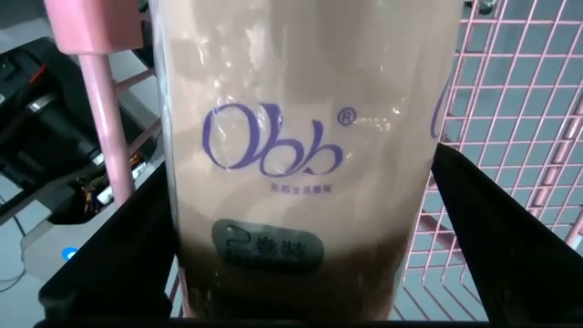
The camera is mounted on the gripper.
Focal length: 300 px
which is nearer, pixel (95, 34) or pixel (56, 180)
Reply in plain English.
Answer: That's pixel (95, 34).
In this picture, how far from the camera is pixel (47, 245)? Roughly is fine. Reply in plain English.
Answer: That's 27 inches.
Tell me the distance between the camera and pixel (33, 156). Roughly is fine. Reply in plain English.
Answer: That's 24 inches.
